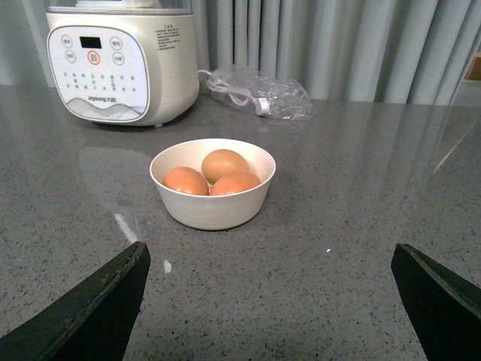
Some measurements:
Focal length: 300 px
[request] how far do the fingers have to go forward to get to the white bowl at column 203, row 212
In metres, please.
[reply] 0.129 m
[request] Tell me whether the white bowl sits left of the fingers. Reply YES or NO.
[reply] YES
[request] The gripper needs to line up with the brown egg at column 184, row 180; what side-to-side move does that take, in metres?
[reply] left: 0.059 m
